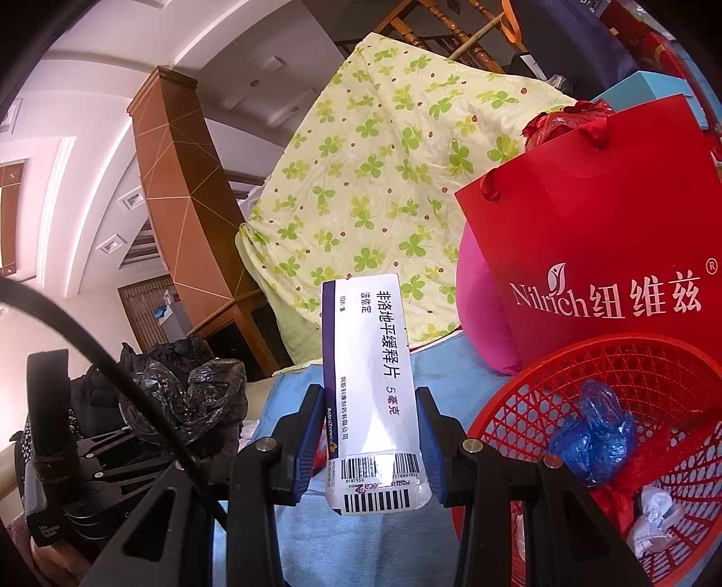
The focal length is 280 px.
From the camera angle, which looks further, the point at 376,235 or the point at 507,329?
the point at 376,235

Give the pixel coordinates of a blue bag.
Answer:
(596,429)

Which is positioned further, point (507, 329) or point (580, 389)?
point (507, 329)

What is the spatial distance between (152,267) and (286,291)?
4584 millimetres

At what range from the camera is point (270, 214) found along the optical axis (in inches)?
48.27

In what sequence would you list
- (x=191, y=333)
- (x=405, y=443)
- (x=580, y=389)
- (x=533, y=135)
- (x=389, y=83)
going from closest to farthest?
(x=405, y=443), (x=580, y=389), (x=533, y=135), (x=389, y=83), (x=191, y=333)

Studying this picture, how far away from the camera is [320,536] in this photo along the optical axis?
299 mm

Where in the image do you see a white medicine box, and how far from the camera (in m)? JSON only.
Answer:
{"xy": [368, 361], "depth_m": 0.123}

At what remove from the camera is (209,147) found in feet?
4.178

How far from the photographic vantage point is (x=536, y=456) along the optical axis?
219 millimetres

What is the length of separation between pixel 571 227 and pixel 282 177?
50.82 inches

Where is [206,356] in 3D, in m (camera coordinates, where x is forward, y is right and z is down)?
(1.185, -0.778, 0.186)

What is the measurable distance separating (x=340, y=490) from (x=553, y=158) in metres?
0.265

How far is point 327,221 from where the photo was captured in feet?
3.729

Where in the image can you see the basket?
(677,375)

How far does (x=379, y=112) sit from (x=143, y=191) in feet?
4.688

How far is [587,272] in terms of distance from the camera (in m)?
0.192

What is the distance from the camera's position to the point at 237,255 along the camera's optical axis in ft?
4.160

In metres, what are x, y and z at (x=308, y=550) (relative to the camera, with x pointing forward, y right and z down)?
(0.276, -0.079, 0.319)

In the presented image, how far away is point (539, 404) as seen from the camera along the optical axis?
222 mm
